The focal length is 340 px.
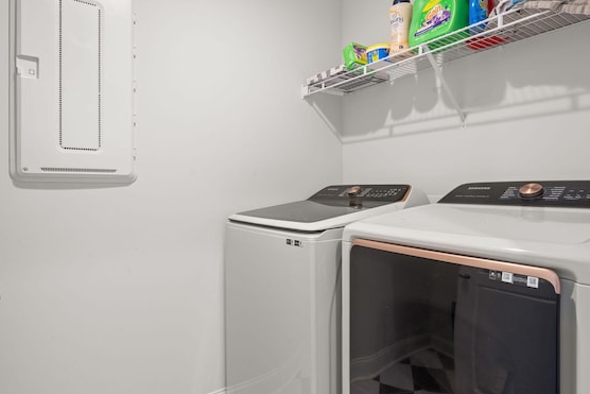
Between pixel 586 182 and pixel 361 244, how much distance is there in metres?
0.85

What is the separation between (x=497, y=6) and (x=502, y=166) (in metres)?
0.69

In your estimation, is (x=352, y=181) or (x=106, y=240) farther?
(x=352, y=181)

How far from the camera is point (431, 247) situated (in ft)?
3.14

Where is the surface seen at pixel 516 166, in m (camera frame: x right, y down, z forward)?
(0.99, -0.14, 1.55)

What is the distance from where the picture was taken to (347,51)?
5.98 feet

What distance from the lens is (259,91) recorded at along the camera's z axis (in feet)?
6.51

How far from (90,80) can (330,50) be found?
1.54m

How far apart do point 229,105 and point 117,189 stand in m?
0.74

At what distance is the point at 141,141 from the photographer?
1.58 m

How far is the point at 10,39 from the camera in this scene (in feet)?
4.19

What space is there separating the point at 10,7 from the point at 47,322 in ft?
4.13

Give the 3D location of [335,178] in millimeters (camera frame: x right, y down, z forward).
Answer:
(284, -127, 2381)

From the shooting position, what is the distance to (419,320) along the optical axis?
0.99 m

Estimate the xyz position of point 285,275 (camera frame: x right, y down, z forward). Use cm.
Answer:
(-4, 31, 135)

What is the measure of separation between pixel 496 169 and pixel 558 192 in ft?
1.26

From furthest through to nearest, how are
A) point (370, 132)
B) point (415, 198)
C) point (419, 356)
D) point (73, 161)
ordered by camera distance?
point (370, 132) → point (415, 198) → point (73, 161) → point (419, 356)

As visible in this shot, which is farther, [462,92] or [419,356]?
[462,92]

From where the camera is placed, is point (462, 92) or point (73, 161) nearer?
point (73, 161)

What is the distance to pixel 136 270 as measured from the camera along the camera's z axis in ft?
5.18

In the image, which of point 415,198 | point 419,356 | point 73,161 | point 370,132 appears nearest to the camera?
point 419,356

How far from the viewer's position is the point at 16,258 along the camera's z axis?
1302mm

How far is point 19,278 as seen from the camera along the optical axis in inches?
51.6
